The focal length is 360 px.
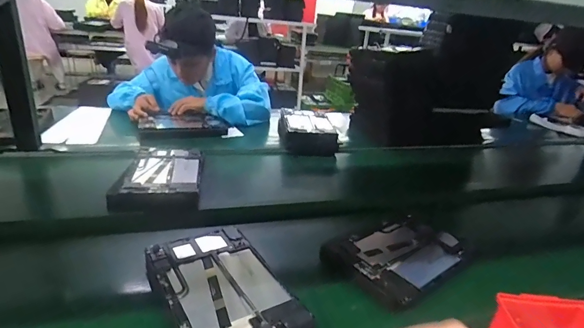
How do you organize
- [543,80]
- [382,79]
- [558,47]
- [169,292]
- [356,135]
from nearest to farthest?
[169,292] < [382,79] < [356,135] < [558,47] < [543,80]

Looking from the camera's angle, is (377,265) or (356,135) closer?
(377,265)

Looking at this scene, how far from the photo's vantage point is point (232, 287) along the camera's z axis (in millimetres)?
490

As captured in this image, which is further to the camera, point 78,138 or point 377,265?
point 78,138

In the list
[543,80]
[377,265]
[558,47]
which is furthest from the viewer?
[543,80]

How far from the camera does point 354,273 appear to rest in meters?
0.55

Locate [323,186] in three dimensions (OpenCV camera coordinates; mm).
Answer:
(85, 61, 965)

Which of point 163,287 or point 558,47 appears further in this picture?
point 558,47

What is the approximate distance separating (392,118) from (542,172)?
2.313 ft

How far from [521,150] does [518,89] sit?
33.7cm

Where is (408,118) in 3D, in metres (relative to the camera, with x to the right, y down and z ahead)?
(0.370, -0.146, 1.147)

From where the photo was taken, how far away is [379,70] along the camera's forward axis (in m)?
1.10

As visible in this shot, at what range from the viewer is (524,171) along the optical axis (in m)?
1.41

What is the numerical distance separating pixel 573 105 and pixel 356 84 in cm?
100.8

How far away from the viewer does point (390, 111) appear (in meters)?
1.15

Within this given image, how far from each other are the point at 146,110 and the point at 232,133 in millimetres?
271

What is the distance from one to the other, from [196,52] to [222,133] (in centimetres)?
26.7

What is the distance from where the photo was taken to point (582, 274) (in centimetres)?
75.4

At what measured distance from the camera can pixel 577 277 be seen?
76.0 centimetres

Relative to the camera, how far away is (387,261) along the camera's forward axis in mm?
572

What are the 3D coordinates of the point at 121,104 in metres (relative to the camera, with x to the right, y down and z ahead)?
(-0.554, -0.194, 1.165)

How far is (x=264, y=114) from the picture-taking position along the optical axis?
1.22 m

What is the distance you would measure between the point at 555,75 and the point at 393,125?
2.907ft
